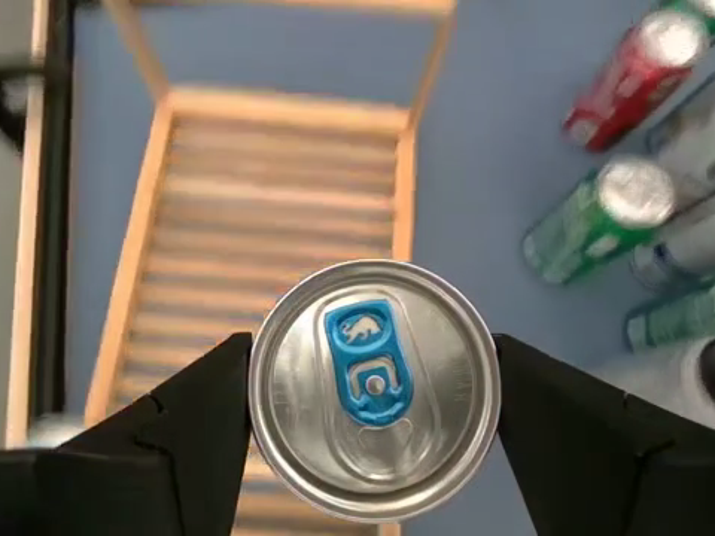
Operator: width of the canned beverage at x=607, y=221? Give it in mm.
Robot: 57 millimeters
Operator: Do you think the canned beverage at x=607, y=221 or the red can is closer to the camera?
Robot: the canned beverage
